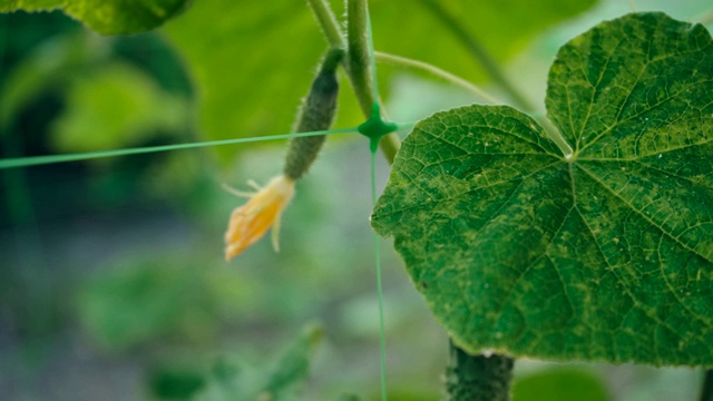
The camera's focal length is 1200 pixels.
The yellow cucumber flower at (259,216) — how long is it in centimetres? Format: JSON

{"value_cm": 3.2}

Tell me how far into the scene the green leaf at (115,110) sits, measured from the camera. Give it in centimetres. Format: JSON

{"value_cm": 96.9}

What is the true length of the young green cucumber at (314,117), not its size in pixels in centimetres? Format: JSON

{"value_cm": 4.0}

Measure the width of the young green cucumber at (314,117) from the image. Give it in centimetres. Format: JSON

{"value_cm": 1.0}

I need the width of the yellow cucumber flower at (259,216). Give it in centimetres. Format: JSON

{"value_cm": 1.7}

